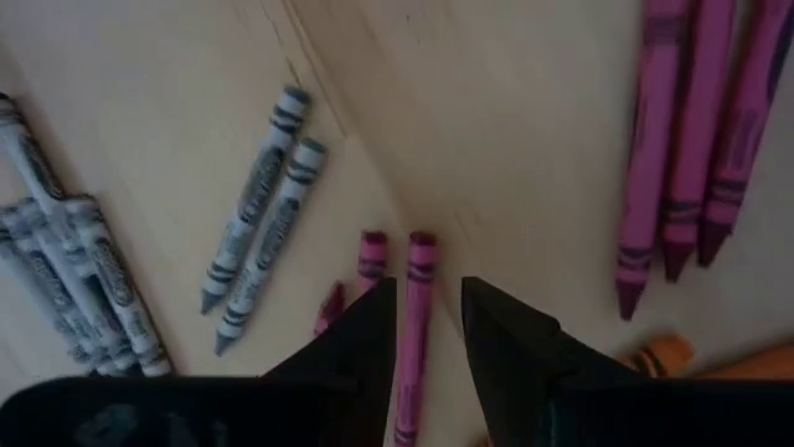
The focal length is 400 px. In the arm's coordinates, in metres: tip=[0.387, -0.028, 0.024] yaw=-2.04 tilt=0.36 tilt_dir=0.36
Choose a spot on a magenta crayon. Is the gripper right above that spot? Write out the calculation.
Magenta crayon: at (773, 20)
Going straight down, the gripper lands at: (449, 277)
Offset right in the image: about 0.080 m
Offset up in the image: about 0.070 m
Image right, in the arm's axes = (cos(yaw), sin(yaw)) = (cos(-2.04), sin(-2.04)) = (-0.452, -0.892)
Image up, in the arm's axes = (-sin(yaw), cos(yaw)) = (0.892, -0.452)
Move = offset right * image right + offset up * image up = 0.080 * (-0.452, -0.892) + 0.070 * (0.892, -0.452) = (0.026, -0.103) m
Target = tip + move = (0.387, -0.028) + (0.026, -0.103) = (0.413, -0.131) m
Length of the move = sqrt(0.026^2 + (-0.103)^2) = 0.106 m
Lined up (within 0.02 m)? 0.106 >= 0.02, so no
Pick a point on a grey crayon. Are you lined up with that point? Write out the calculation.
Grey crayon: at (307, 160)
Going straight down, the gripper lands at: (449, 277)
Offset right in the image: about -0.045 m
Offset up in the image: about 0.039 m
Image right, in the arm's axes = (cos(yaw), sin(yaw)) = (cos(-2.04), sin(-2.04)) = (-0.452, -0.892)
Image up, in the arm's axes = (-sin(yaw), cos(yaw)) = (0.892, -0.452)
Move = offset right * image right + offset up * image up = -0.045 * (-0.452, -0.892) + 0.039 * (0.892, -0.452) = (0.055, 0.023) m
Target = tip + move = (0.387, -0.028) + (0.055, 0.023) = (0.442, -0.005) m
Length of the move = sqrt(0.055^2 + 0.023^2) = 0.060 m
Lined up (within 0.02 m)? 0.060 >= 0.02, so no
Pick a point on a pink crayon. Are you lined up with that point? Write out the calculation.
Pink crayon: at (701, 106)
Going straight down, the gripper lands at: (449, 277)
Offset right in the image: about 0.066 m
Offset up in the image: about 0.050 m
Image right, in the arm's axes = (cos(yaw), sin(yaw)) = (cos(-2.04), sin(-2.04)) = (-0.452, -0.892)
Image up, in the arm's axes = (-sin(yaw), cos(yaw)) = (0.892, -0.452)
Move = offset right * image right + offset up * image up = 0.066 * (-0.452, -0.892) + 0.050 * (0.892, -0.452) = (0.015, -0.081) m
Target = tip + move = (0.387, -0.028) + (0.015, -0.081) = (0.402, -0.109) m
Length of the move = sqrt(0.015^2 + (-0.081)^2) = 0.082 m
Lined up (within 0.02 m)? 0.082 >= 0.02, so no
